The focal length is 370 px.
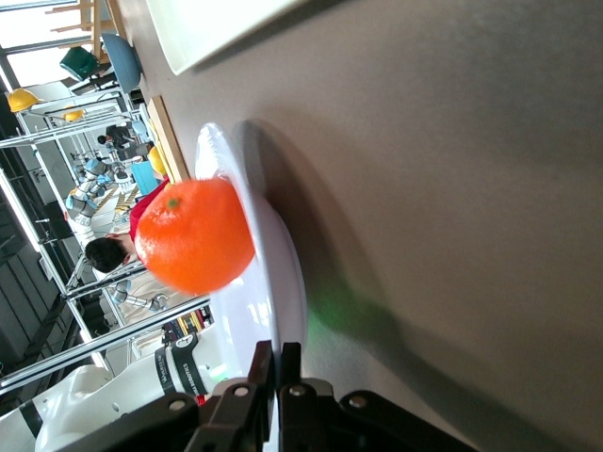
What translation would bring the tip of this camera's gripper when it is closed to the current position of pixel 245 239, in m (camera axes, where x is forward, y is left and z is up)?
(0.016, 0.018, 0.054)

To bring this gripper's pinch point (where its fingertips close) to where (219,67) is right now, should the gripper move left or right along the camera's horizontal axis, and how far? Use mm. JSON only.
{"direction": "left", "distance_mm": 45}

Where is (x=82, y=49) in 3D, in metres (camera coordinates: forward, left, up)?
(0.943, 0.578, 0.465)

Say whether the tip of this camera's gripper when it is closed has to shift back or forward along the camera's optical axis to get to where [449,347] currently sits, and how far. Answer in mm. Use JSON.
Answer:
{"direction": "back", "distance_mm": 49}

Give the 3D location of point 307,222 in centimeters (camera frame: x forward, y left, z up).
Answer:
(19.2, -0.2, 0.2)

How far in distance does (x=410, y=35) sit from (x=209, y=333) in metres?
0.77

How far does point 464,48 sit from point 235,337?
239mm

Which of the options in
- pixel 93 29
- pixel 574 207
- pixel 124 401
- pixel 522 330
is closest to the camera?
pixel 574 207

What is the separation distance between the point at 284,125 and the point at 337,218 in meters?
0.05

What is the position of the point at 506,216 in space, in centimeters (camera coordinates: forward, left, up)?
(7.9, -4.4, 0.2)

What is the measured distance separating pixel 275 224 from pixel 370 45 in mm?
92

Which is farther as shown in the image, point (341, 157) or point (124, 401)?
point (124, 401)

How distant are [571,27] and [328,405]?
0.11 meters

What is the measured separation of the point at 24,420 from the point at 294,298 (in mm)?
788

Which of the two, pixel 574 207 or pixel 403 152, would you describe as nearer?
pixel 574 207

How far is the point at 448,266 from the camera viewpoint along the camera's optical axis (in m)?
0.10

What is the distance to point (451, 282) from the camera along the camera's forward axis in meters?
0.10

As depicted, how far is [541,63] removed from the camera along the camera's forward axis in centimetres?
6.2

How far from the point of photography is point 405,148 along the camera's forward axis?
101 millimetres

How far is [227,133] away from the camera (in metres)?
0.29

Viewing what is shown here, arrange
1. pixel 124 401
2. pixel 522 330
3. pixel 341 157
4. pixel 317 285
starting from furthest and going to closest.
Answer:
pixel 124 401 → pixel 317 285 → pixel 341 157 → pixel 522 330

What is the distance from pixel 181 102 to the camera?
0.45 meters

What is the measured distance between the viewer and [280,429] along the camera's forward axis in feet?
0.33

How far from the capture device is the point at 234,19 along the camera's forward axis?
0.18m

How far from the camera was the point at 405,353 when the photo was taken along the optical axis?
14.4cm

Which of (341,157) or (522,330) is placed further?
(341,157)

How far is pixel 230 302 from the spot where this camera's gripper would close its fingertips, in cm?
11.3
